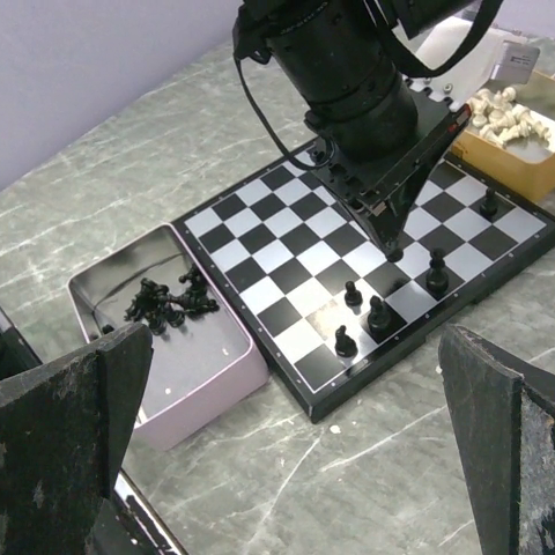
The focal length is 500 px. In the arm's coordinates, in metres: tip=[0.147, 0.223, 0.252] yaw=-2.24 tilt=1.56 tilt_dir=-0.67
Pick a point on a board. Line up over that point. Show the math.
Board: pixel (278, 243)
Where the gripper would land: (376, 532)
Error right in the image ≈ -0.074 m
Error up in the image ≈ 0.259 m
Image right, in the arm's axes = (cos(yaw), sin(yaw)) = (cos(-2.24), sin(-2.24)) = (-0.620, -0.784)
Image up, in the arm's axes = (-sin(yaw), cos(yaw)) = (0.784, -0.620)
Move = error right × image right + error up × image up = -0.074 × (-0.620, -0.784) + 0.259 × (0.784, -0.620) = (0.249, -0.103) m
New position = tip + move = (0.147, 0.223) + (0.249, -0.103) = (0.396, 0.120) m
Distance to move = √(0.249² + (-0.103)²) = 0.269 m
Lined up before the move (within 0.02 m)? 0.269 ≥ 0.02, so no
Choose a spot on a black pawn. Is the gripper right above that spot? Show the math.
Black pawn: pixel (438, 280)
Where the gripper would land: (376, 532)
Error right in the image ≈ 0.070 m
Error up in the image ≈ 0.184 m
Image right, in the arm's axes = (cos(yaw), sin(yaw)) = (cos(-2.24), sin(-2.24)) = (-0.620, -0.784)
Image up, in the arm's axes = (-sin(yaw), cos(yaw)) = (0.784, -0.620)
Move = error right × image right + error up × image up = 0.070 × (-0.620, -0.784) + 0.184 × (0.784, -0.620) = (0.101, -0.169) m
New position = tip + move = (0.147, 0.223) + (0.101, -0.169) = (0.248, 0.054) m
Distance to move = √(0.101² + (-0.169)²) = 0.197 m
Lined up (within 0.02 m)? 0.197 ≥ 0.02, so no
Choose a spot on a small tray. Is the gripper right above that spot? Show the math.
Small tray: pixel (213, 357)
Where the gripper would land: (376, 532)
Error right in the image ≈ -0.133 m
Error up in the image ≈ 0.147 m
Image right, in the arm's axes = (cos(yaw), sin(yaw)) = (cos(-2.24), sin(-2.24)) = (-0.620, -0.784)
Image up, in the arm's axes = (-sin(yaw), cos(yaw)) = (0.784, -0.620)
Move = error right × image right + error up × image up = -0.133 × (-0.620, -0.784) + 0.147 × (0.784, -0.620) = (0.198, 0.013) m
New position = tip + move = (0.147, 0.223) + (0.198, 0.013) = (0.345, 0.236) m
Distance to move = √(0.198² + 0.013²) = 0.198 m
Lined up (within 0.02 m)? 0.198 ≥ 0.02, so no
